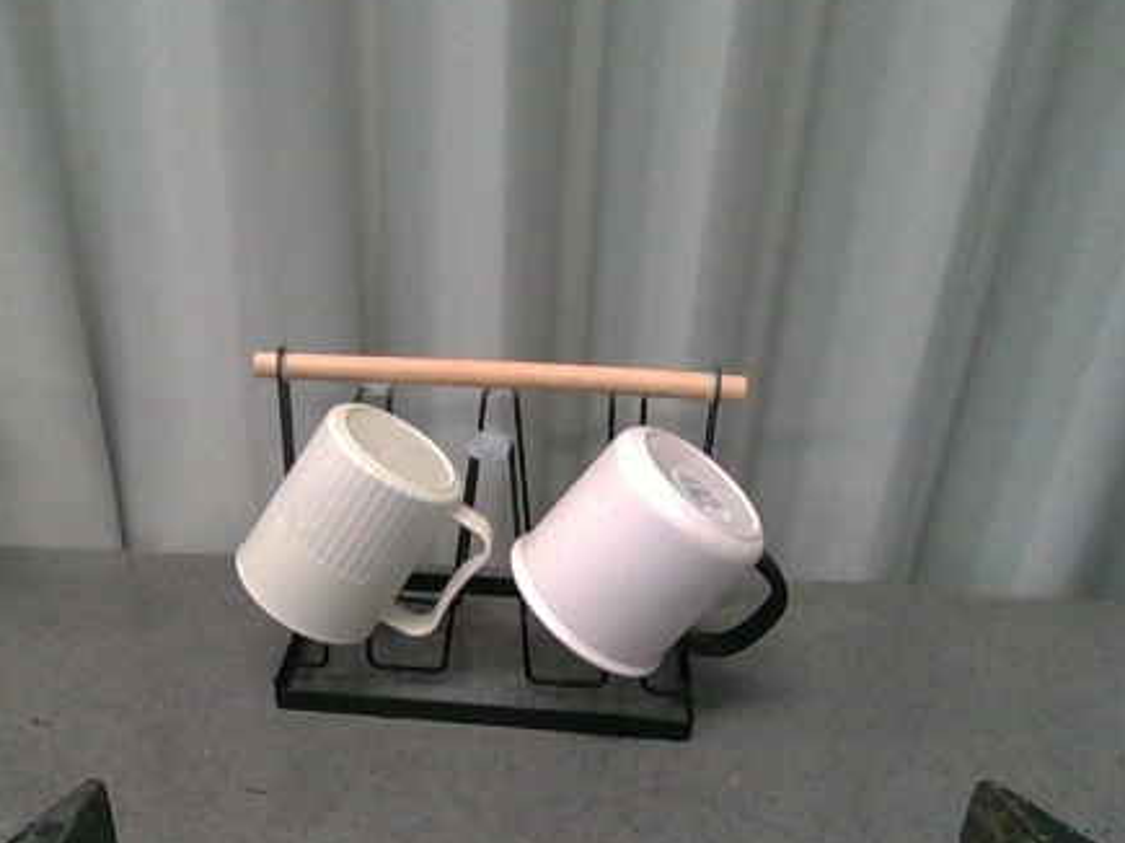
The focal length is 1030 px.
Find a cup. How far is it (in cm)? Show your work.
Position in the image: (360, 510)
Endpoints: (308, 634), (434, 445)
Span in the image = sqrt((434 - 308)^2 + (634 - 445)^2) = 227 px
Physical span ≈ 11.3 cm
Depth = focal length * physical span / span in the image = 1030 * 11.3 / 227 = 51.3 cm
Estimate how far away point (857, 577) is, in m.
0.692
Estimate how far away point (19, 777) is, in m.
0.518
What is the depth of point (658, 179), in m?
0.587
